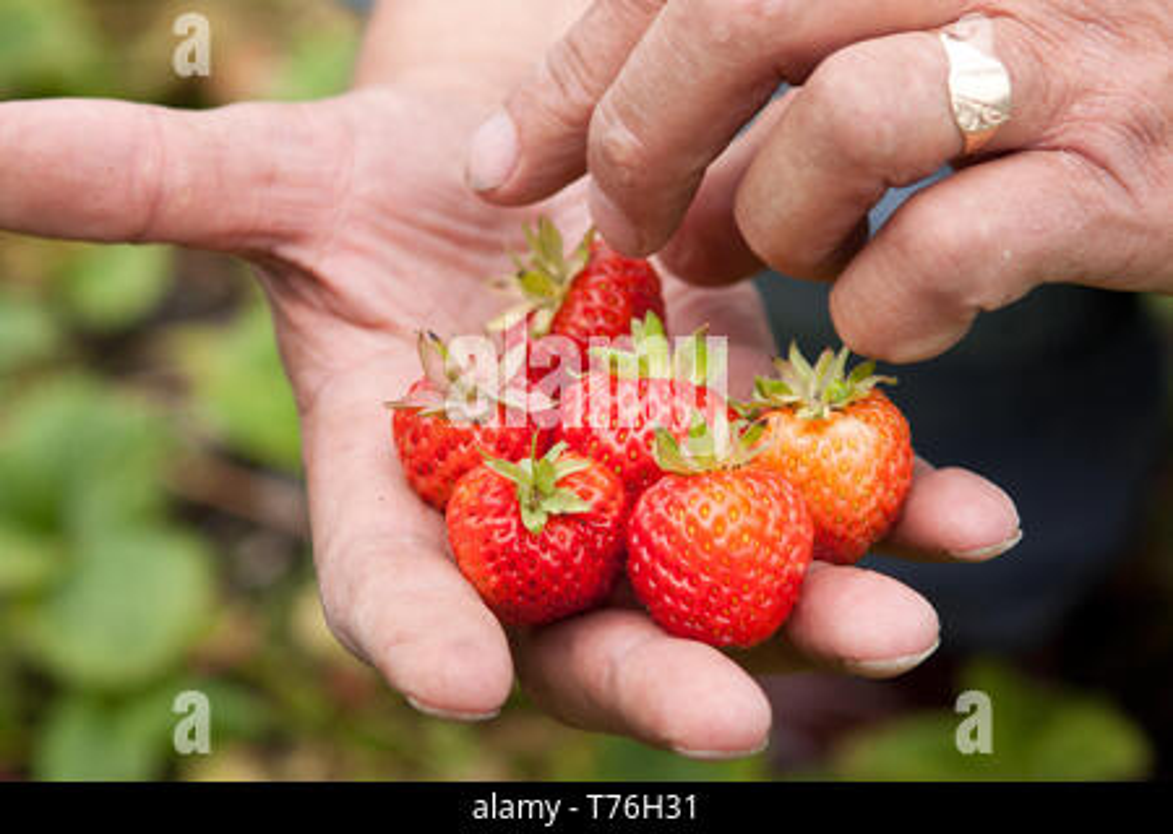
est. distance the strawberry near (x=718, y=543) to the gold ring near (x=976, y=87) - 83mm
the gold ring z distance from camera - 292mm
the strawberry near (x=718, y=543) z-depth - 308mm
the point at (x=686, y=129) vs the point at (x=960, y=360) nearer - the point at (x=686, y=129)
